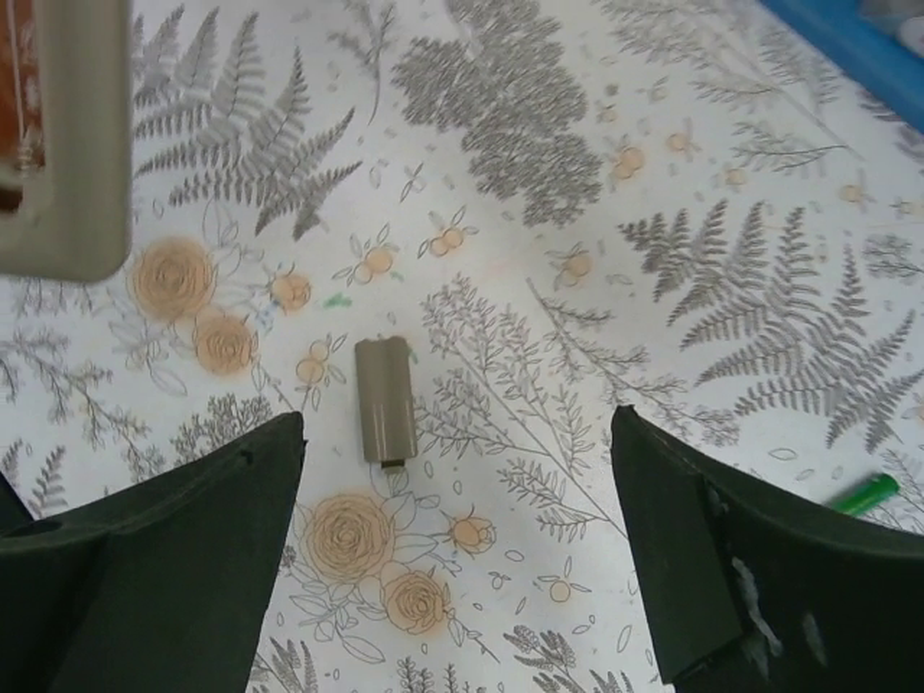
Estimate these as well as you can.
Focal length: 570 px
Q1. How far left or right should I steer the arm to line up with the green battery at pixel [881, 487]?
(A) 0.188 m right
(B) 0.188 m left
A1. A

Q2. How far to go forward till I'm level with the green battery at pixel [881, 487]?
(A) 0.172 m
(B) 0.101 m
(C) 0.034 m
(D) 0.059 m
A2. C

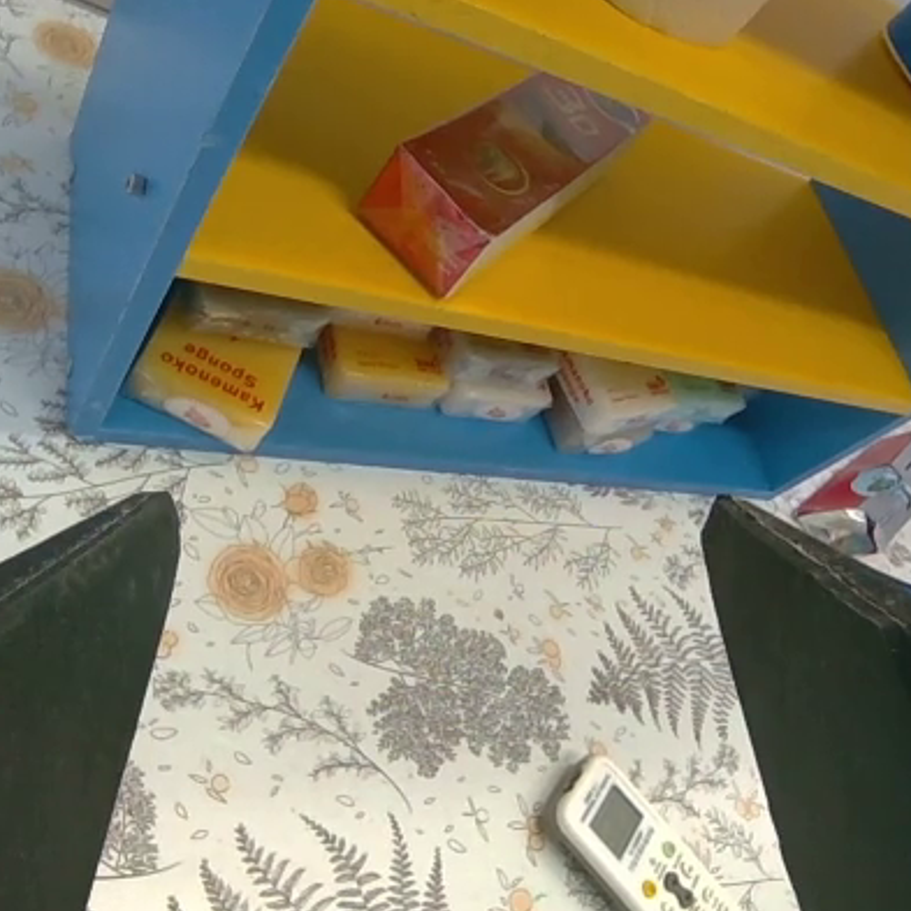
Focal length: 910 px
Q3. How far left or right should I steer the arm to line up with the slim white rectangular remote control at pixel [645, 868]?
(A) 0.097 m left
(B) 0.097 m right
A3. B

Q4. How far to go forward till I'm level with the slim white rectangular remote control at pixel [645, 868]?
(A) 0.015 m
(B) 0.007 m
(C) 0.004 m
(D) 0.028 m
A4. D

